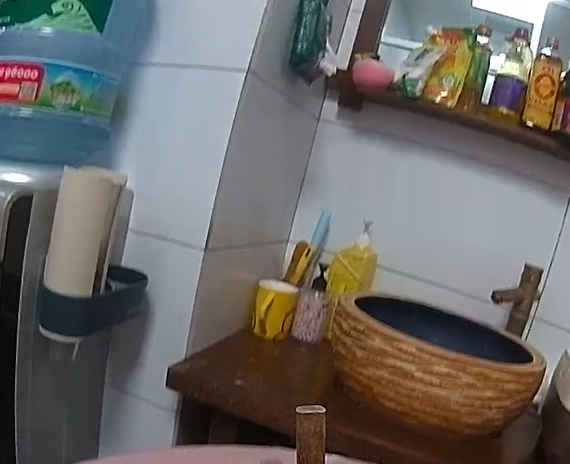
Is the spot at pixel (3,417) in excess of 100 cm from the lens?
No
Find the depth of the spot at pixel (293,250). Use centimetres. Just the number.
115.4
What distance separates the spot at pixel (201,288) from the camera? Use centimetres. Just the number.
81.1
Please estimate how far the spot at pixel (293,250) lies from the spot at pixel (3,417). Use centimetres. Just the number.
73.1
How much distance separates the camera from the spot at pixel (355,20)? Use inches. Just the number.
43.2
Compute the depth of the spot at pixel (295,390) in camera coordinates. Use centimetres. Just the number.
75.6
